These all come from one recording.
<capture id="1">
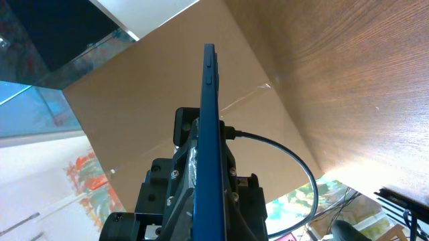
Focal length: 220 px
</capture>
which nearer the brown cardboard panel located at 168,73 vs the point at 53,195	brown cardboard panel located at 168,73
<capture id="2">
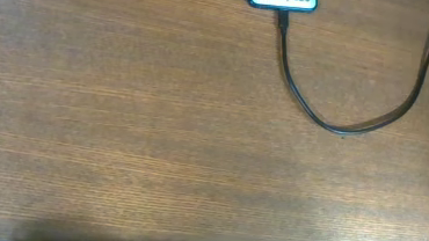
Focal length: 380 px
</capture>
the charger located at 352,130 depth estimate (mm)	396
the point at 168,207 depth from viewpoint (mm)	344
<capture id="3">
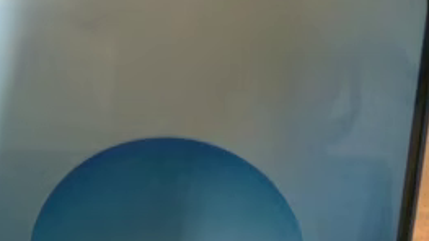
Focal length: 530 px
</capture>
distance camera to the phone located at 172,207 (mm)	79
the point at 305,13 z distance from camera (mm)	76
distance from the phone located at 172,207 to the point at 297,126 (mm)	22
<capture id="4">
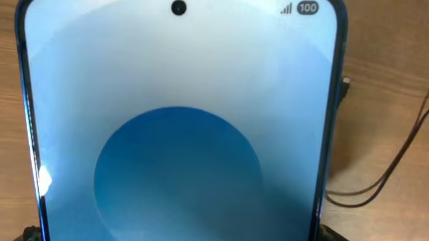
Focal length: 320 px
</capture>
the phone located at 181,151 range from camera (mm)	81
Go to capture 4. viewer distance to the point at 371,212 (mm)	496
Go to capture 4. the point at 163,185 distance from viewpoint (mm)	82
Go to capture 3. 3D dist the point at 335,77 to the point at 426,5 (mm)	16
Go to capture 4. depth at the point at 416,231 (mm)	545
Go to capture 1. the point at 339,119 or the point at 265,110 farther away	point at 265,110
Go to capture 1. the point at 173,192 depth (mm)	163
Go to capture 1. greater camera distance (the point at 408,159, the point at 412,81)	point at 408,159
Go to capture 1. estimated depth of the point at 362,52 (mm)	310
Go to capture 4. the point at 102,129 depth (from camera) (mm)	77
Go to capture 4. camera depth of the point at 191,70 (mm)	76
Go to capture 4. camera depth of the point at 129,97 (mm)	76
